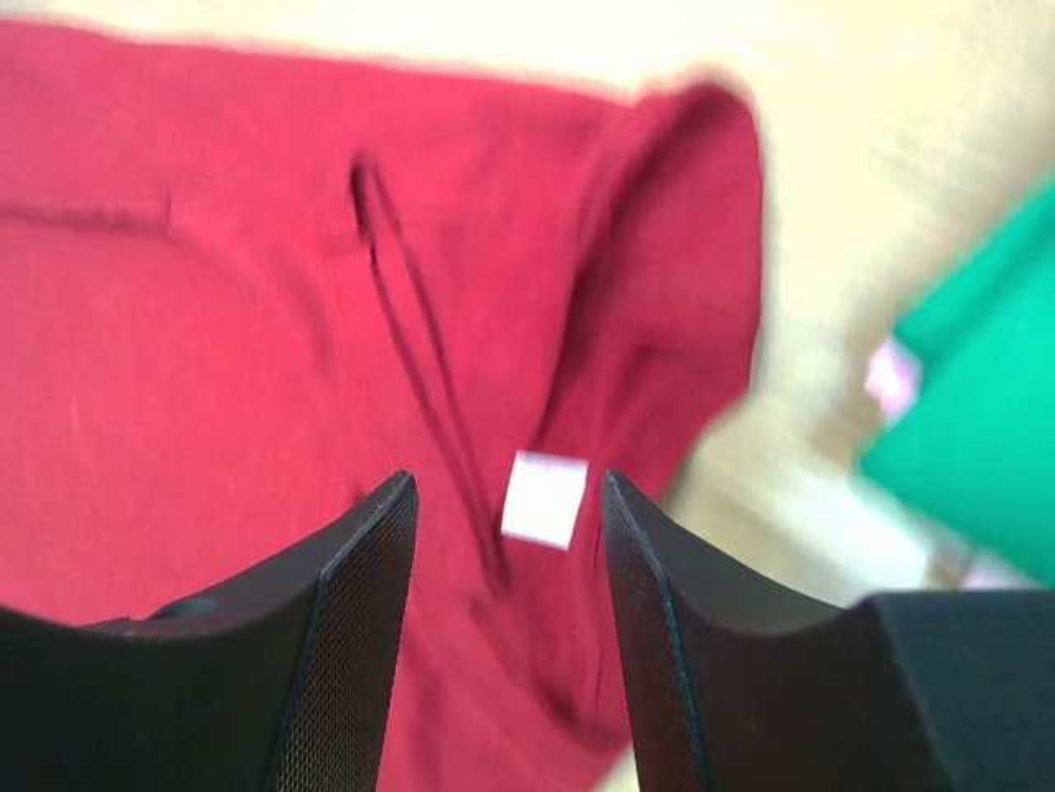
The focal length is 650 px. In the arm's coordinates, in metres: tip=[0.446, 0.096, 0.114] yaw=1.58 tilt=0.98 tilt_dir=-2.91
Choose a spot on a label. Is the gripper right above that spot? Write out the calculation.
Label: pixel (544, 500)
Where the gripper would land: (594, 469)
Error right in the picture: about -0.018 m
Error up in the picture: about -0.012 m
Picture right, in the arm's axes = (cos(yaw), sin(yaw)) = (cos(1.58), sin(1.58)) = (-0.009, 1.000)
Picture up, in the arm's axes = (-sin(yaw), cos(yaw)) = (-1.000, -0.009)
Move = error right * picture right + error up * picture up = -0.018 * (-0.009, 1.000) + (-0.012) * (-1.000, -0.009) = (0.012, -0.018) m
New position = tip + move = (0.446, 0.096) + (0.012, -0.018) = (0.458, 0.078) m
Distance to move = sqrt(0.012^2 + (-0.018)^2) = 0.022 m
Lined up (within 0.02 m)? 0.022 >= 0.02, so no
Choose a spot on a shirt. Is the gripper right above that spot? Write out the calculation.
Shirt: pixel (198, 363)
Where the gripper would land: (594, 469)
Error right in the picture: about -0.188 m
Error up in the picture: about 0.049 m
Picture right, in the arm's axes = (cos(yaw), sin(yaw)) = (cos(1.58), sin(1.58)) = (-0.009, 1.000)
Picture up, in the arm's axes = (-sin(yaw), cos(yaw)) = (-1.000, -0.009)
Move = error right * picture right + error up * picture up = -0.188 * (-0.009, 1.000) + 0.049 * (-1.000, -0.009) = (-0.047, -0.188) m
New position = tip + move = (0.446, 0.096) + (-0.047, -0.188) = (0.399, -0.092) m
Distance to move = sqrt((-0.047)^2 + (-0.188)^2) = 0.194 m
Lined up (within 0.02 m)? 0.194 >= 0.02, so no
